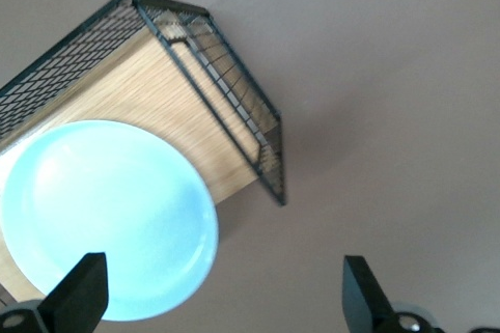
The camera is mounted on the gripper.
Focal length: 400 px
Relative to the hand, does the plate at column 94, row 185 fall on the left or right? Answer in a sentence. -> I'm going with left.
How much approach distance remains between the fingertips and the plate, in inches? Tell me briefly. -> Something like 7.1 inches.
